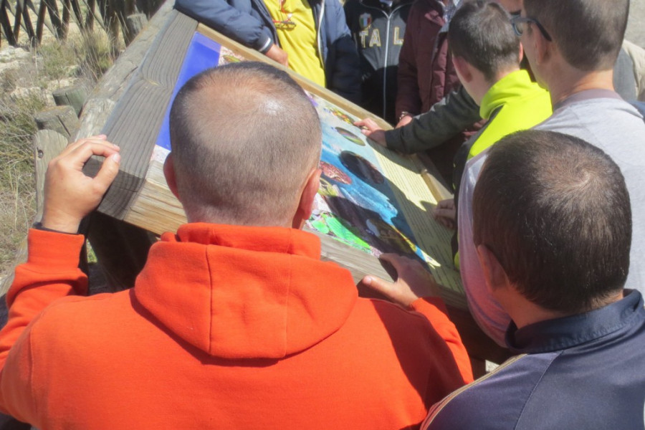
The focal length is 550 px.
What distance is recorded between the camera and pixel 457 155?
2277 millimetres

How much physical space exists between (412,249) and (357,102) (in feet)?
8.37

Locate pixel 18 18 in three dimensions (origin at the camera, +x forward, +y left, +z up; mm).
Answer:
(9141, 5035, 3256)

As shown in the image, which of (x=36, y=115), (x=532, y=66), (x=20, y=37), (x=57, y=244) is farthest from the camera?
(x=20, y=37)

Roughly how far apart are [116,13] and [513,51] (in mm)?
6615

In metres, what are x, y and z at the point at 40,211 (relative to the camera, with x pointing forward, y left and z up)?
(1.88, 0.96, 0.01)

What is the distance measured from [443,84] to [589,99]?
1.85 metres

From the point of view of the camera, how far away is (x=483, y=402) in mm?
1093

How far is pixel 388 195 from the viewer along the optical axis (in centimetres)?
237

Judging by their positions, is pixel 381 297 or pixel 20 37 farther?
pixel 20 37

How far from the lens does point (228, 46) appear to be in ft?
9.96

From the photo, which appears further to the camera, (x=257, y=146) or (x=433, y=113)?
(x=433, y=113)

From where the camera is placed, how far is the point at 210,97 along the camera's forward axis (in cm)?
117

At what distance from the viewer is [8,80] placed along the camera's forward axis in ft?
20.5

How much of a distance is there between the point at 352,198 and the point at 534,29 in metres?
0.88

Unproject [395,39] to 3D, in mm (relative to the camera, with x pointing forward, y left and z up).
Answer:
(4316, -569, 1375)

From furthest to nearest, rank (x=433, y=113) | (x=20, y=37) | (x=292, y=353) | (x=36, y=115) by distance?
(x=20, y=37)
(x=433, y=113)
(x=36, y=115)
(x=292, y=353)

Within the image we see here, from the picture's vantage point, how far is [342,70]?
13.6 feet

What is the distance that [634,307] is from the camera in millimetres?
1165

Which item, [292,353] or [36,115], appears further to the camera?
[36,115]

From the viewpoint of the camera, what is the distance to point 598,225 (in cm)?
114

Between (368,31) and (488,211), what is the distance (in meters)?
3.41

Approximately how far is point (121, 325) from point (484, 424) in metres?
0.71
